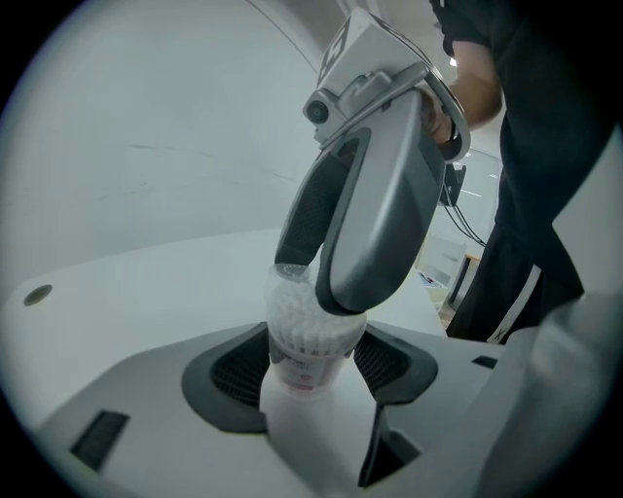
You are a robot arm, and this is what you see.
Q1. Is pixel (234, 319) or pixel (247, 226) the nearer one?
A1. Pixel (234, 319) is nearer the lens.

Q2. How far would I have to move to get from pixel (234, 319) to pixel (181, 318) in a straight line?
A2. 6.3 centimeters or so.

Q3. How far off is pixel (256, 191) from whoever took this picture?
A3. Looks like 75.2 centimeters.

Q4. Give me the depth of pixel (274, 221).
A4. Roughly 93.5 centimeters from the viewpoint.

Q5. Depth reading at pixel (181, 318)?
A5. 12.5 centimeters.

